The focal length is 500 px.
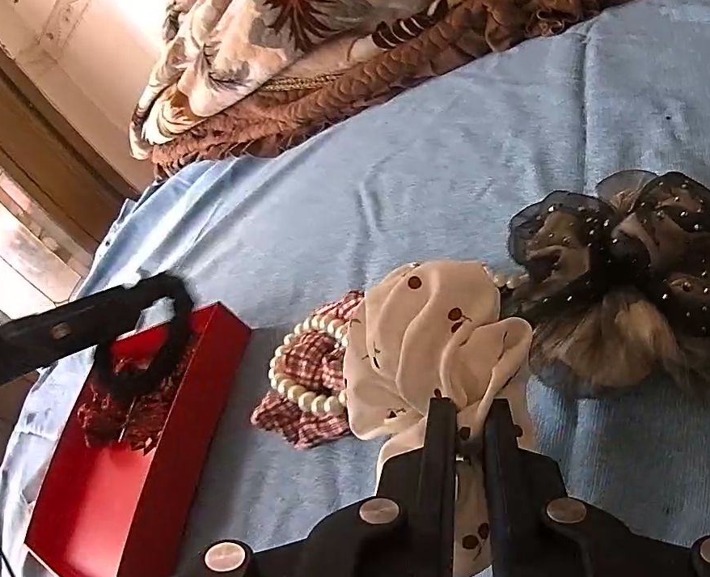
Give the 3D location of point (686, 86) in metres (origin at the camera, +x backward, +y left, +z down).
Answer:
(-0.226, -0.189, -0.121)

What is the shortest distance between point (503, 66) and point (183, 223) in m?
0.461

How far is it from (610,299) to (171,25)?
0.942 m

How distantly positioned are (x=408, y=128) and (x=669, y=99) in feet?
0.761

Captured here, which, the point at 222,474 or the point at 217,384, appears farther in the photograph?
the point at 217,384

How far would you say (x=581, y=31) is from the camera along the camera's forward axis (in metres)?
0.349

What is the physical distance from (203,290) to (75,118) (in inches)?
43.59

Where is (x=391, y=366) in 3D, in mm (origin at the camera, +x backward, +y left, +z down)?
(-130, -9, 21)

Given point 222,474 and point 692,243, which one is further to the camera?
point 222,474

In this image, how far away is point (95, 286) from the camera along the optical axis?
81.5 centimetres

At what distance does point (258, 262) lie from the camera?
436mm

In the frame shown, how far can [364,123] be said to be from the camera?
494 millimetres

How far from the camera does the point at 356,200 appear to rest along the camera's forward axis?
1.273 feet

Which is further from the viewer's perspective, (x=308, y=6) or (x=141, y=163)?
(x=141, y=163)

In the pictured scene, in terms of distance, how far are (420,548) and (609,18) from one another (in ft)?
1.393

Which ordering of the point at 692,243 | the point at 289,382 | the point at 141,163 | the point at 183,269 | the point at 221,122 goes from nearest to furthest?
the point at 692,243, the point at 289,382, the point at 183,269, the point at 221,122, the point at 141,163

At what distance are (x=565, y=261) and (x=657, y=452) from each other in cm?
7.8

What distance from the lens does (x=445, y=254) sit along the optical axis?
0.914 feet

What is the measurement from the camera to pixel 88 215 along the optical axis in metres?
1.259

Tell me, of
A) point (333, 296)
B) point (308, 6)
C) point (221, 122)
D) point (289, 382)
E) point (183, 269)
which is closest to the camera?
point (289, 382)

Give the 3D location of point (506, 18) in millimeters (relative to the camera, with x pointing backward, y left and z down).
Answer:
(-397, -130, -253)

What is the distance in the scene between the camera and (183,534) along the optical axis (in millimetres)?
277

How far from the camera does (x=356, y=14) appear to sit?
0.431m
